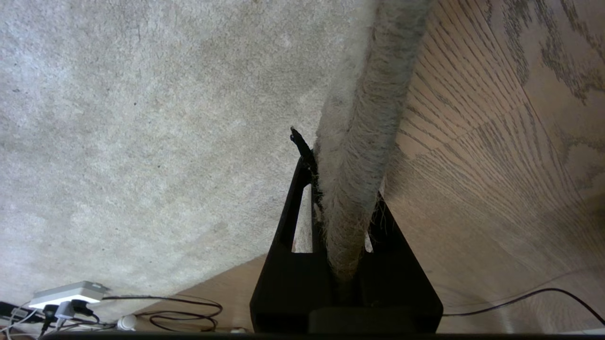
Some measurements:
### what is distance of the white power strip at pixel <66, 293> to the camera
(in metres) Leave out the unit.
0.713

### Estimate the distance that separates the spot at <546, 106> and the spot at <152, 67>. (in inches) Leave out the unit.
14.9

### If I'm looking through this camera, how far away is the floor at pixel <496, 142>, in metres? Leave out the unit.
0.341

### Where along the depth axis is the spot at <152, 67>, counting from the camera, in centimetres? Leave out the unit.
26.9

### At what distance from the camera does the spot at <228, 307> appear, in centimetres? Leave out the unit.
84.3

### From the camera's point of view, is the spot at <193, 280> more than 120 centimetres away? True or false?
False

